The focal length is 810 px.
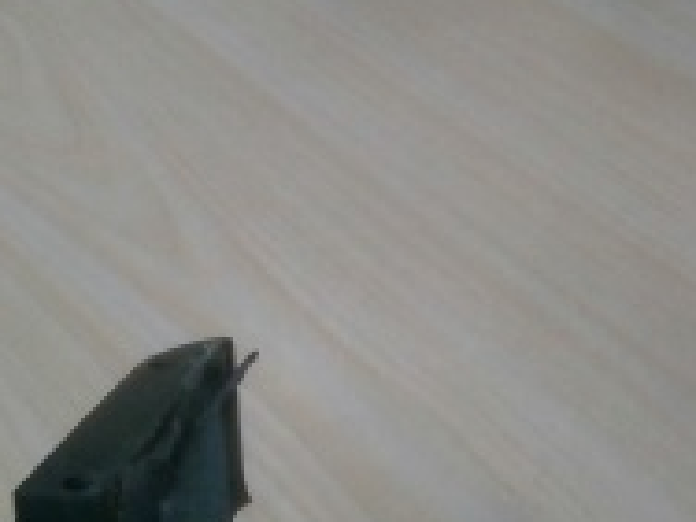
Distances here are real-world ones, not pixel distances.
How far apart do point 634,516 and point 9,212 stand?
0.15 m

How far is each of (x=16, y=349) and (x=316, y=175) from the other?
0.07 meters

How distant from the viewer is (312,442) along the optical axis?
15.2 centimetres

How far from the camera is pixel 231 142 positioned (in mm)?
203

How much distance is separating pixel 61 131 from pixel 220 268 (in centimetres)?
6.3

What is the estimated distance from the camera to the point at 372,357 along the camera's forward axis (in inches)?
6.38

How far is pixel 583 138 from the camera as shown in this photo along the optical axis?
0.19 m

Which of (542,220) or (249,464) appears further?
(542,220)

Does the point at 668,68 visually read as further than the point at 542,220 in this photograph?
Yes

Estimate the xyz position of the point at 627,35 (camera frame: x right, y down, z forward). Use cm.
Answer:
(7.5, -6.0, 21.5)

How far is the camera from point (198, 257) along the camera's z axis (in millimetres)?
182

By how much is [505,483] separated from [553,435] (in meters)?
0.01

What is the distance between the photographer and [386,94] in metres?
0.21

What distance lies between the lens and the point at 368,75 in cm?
21.4

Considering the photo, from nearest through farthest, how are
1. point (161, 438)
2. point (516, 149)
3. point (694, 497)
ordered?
point (161, 438) < point (694, 497) < point (516, 149)

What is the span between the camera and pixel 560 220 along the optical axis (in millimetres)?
179

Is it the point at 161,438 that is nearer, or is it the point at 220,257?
the point at 161,438

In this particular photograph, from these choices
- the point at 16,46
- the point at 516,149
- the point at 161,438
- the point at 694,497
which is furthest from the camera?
the point at 16,46

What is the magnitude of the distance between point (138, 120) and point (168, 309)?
6.0 cm

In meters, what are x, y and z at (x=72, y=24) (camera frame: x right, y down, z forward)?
(-0.075, -0.065, 0.237)

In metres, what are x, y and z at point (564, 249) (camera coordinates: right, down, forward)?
(0.048, -0.002, 0.174)

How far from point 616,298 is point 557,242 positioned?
0.061 feet

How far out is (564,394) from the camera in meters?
0.15
